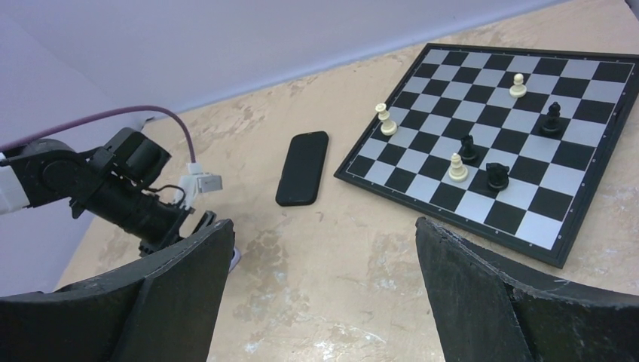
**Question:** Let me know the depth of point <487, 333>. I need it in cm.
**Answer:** approx. 8.3 cm

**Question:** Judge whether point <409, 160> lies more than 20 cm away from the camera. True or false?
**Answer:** true

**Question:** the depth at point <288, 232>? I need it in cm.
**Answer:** approx. 52.5 cm

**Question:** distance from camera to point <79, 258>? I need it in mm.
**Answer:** approx. 729 mm

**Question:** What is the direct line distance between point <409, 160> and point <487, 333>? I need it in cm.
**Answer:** approx. 41.0 cm

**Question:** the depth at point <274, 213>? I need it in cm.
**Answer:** approx. 55.8 cm

